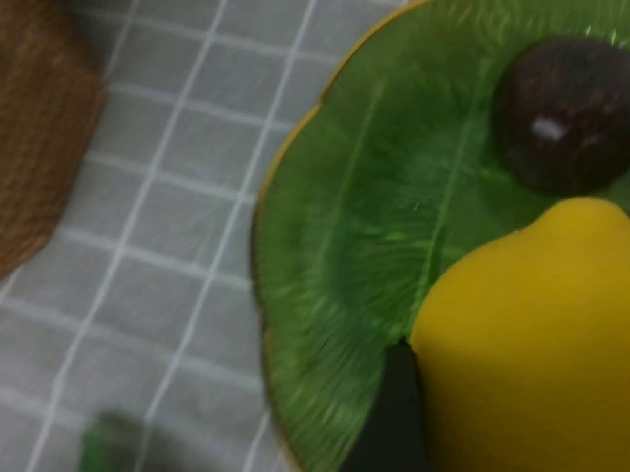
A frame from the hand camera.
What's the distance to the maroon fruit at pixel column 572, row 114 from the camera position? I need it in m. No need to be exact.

0.23 meters

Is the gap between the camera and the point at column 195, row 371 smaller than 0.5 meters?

yep

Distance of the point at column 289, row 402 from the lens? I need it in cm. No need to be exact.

23 centimeters

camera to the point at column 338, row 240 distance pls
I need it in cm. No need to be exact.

27 centimeters

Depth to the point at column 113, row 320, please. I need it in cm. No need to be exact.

29 centimeters

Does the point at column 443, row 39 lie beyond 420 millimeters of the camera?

nope

